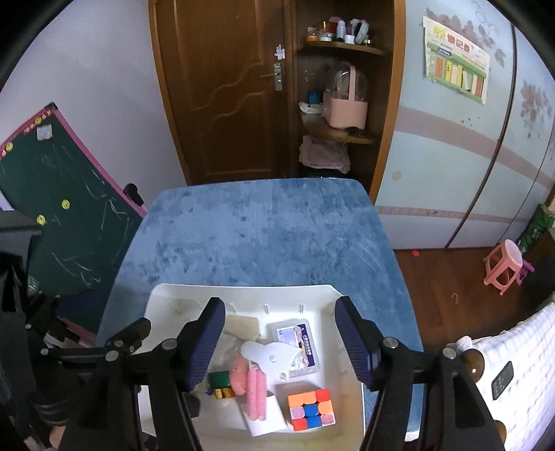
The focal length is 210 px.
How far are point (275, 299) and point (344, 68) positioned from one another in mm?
981

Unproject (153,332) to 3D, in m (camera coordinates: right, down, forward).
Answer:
(-0.208, 0.142, 0.284)

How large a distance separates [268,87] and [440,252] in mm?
1630

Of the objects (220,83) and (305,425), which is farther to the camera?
(220,83)

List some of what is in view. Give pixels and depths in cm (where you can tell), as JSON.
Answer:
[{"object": "white bin", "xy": [163, 295], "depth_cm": 31.9}, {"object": "pink fuzzy toy", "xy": [252, 385], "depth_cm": 24.7}, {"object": "wooden door", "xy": [222, 90], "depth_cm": 108.4}, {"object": "blue plush table", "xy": [260, 229], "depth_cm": 50.2}, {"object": "colour cube", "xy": [311, 408], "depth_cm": 21.5}, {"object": "white blanket", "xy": [513, 350]}]

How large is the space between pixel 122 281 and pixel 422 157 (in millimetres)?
1201

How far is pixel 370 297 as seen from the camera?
37.4cm

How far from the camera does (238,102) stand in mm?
1157

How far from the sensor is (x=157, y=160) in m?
1.162

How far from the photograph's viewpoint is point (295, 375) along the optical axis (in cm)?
26.8

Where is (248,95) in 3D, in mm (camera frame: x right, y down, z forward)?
(-211, -963, 1118)

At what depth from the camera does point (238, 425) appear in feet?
0.781

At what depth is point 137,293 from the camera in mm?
393

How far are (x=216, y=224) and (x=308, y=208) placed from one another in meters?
0.237

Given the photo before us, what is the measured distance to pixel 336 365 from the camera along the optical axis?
0.297 meters

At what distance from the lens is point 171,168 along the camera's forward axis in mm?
1342

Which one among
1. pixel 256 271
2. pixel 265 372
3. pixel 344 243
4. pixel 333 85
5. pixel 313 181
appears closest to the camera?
pixel 265 372

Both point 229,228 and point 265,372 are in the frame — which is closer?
point 265,372
